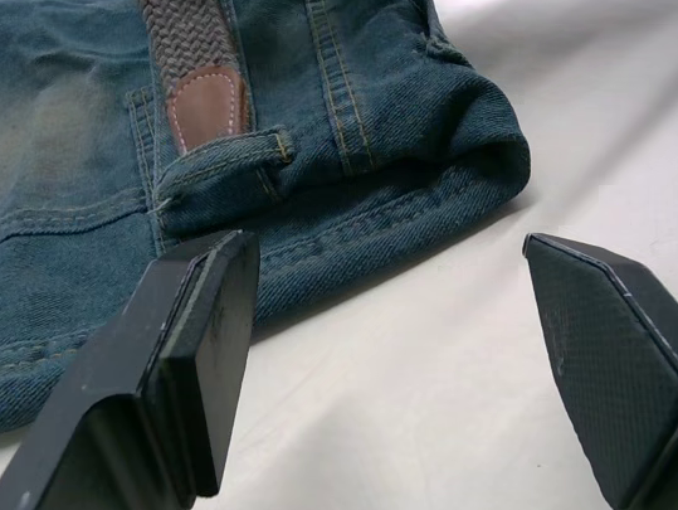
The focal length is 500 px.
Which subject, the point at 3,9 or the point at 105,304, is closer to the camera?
the point at 105,304

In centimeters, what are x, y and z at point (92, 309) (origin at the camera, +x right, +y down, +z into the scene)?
(-8.0, 1.7, 16.2)

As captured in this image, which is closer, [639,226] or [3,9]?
[639,226]

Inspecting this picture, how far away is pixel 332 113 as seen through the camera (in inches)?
6.42

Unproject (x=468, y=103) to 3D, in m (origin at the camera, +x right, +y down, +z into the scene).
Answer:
(0.040, -0.047, 0.153)

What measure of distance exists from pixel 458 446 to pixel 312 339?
5.0 centimetres

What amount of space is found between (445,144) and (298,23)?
0.09 metres

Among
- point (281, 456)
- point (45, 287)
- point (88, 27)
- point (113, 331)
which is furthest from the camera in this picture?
point (88, 27)

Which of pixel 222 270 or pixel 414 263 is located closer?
pixel 222 270

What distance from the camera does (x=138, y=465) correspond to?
6.2cm

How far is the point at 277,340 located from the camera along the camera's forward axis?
145mm

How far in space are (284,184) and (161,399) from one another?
107 mm

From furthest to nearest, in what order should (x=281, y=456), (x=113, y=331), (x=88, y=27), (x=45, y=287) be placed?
1. (x=88, y=27)
2. (x=45, y=287)
3. (x=281, y=456)
4. (x=113, y=331)

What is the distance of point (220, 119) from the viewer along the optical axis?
17.4cm

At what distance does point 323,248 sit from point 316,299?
16mm

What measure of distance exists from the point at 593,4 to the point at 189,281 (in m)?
0.25

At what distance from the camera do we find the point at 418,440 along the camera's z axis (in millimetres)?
118

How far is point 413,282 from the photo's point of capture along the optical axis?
0.486 ft

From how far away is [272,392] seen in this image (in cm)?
13.5

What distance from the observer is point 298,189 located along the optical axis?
161mm

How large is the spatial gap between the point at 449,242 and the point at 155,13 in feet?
0.46

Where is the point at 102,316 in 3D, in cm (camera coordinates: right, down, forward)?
(-7.4, 1.9, 15.8)

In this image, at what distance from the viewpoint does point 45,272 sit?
0.588 feet
